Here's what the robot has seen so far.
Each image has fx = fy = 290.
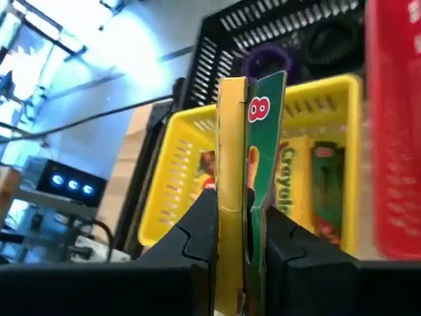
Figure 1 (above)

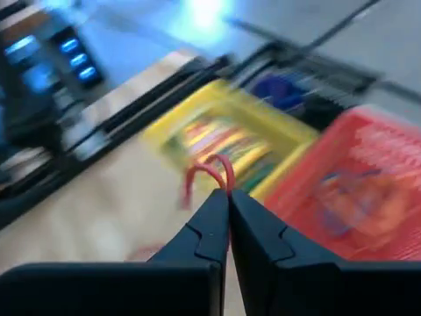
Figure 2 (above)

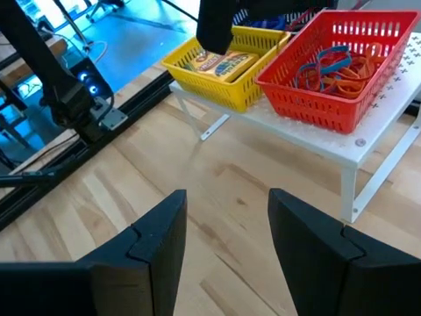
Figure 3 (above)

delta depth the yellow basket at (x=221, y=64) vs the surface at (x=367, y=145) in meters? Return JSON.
{"value_m": 0.11}
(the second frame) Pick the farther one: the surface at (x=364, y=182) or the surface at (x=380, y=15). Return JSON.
{"value": "surface at (x=380, y=15)"}
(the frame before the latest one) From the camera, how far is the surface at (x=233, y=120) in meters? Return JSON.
{"value_m": 0.35}
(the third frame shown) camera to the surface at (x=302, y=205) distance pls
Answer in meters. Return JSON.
{"value_m": 0.09}
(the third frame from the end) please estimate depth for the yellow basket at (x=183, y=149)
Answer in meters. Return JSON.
{"value_m": 0.25}
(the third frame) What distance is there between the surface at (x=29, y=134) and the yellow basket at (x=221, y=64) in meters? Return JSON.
{"value_m": 2.62}
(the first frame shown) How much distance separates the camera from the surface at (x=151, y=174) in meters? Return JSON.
{"value_m": 0.54}
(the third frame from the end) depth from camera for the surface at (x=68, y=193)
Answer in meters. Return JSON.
{"value_m": 2.03}
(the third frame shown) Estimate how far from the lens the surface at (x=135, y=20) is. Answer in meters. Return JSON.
{"value_m": 3.84}
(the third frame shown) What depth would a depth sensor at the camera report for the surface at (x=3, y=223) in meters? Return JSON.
{"value_m": 0.59}
